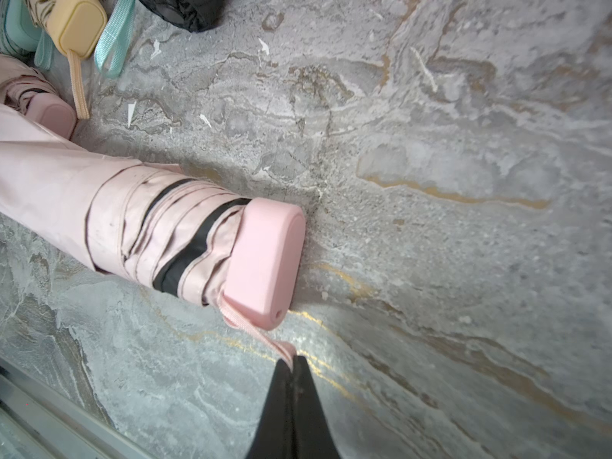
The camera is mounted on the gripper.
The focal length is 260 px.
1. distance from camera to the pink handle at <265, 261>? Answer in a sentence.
The pink handle at <265, 261> has a depth from the camera of 9.9 centimetres.
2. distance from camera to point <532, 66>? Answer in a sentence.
Point <532, 66> has a depth from the camera of 9.9 centimetres.
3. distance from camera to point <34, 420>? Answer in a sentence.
Point <34, 420> has a depth from the camera of 22.8 centimetres.
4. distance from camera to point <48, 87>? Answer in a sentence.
Point <48, 87> has a depth from the camera of 23.6 centimetres.
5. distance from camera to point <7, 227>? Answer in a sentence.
Point <7, 227> has a depth from the camera of 28.4 centimetres.
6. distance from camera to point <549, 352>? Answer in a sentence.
Point <549, 352> has a depth from the camera of 9.2 centimetres.
